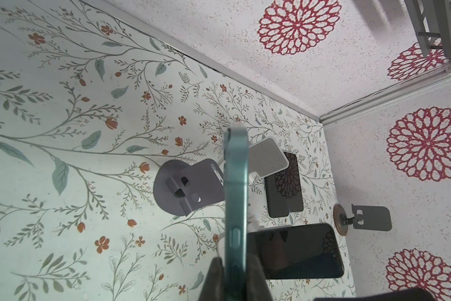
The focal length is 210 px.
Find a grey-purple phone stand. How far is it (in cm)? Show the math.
Pixel: (187, 187)
Opposite edges: (187, 164), (189, 213)
Size in the image = sqrt((189 - 187)^2 + (213 - 164)^2) = 49 px
Physical size: about 7.0 cm
Distance from the camera = focal length * physical size / size in the image = 210 * 7.0 / 49 = 30.0 cm
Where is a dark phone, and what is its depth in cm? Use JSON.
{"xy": [297, 252], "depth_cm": 32.6}
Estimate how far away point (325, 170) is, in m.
0.73
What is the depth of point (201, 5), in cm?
40.0
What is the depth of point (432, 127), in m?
0.64
